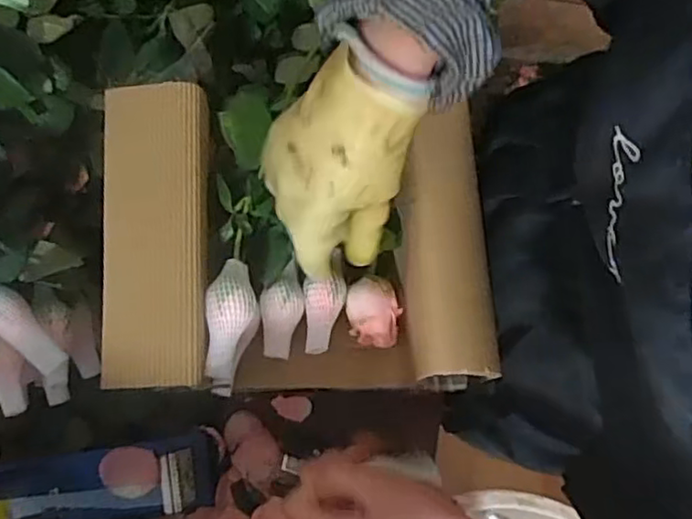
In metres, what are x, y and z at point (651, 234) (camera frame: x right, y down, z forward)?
(0.123, -0.010, 0.263)

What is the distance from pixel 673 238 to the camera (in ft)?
0.812

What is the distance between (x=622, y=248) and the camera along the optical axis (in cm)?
28.7

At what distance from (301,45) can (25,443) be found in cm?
42.7

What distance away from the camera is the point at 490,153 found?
51.2 centimetres

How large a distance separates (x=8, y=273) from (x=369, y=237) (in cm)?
25.7

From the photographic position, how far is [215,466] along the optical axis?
53.6 centimetres

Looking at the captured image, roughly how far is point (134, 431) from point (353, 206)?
33.4 centimetres

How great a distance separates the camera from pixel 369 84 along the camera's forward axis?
0.342 m

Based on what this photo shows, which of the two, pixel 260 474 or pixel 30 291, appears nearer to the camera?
pixel 30 291

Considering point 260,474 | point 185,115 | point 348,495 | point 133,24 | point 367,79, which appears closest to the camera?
point 367,79

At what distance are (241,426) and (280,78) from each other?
0.307 m

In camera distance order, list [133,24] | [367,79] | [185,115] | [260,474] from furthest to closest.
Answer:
[133,24] → [260,474] → [185,115] → [367,79]

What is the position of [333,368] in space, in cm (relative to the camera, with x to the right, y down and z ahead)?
(-1.0, 8.5, 49.3)

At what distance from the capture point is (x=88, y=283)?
51.4 centimetres

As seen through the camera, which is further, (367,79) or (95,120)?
(95,120)

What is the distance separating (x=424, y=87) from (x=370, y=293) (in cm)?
17.6

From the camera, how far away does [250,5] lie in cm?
60.6

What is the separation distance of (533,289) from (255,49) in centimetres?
35.9

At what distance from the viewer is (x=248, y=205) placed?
0.473 meters

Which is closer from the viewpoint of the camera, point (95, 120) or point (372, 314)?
point (372, 314)

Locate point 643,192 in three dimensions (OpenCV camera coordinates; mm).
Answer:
(123, -28, 270)

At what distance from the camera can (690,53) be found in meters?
0.238
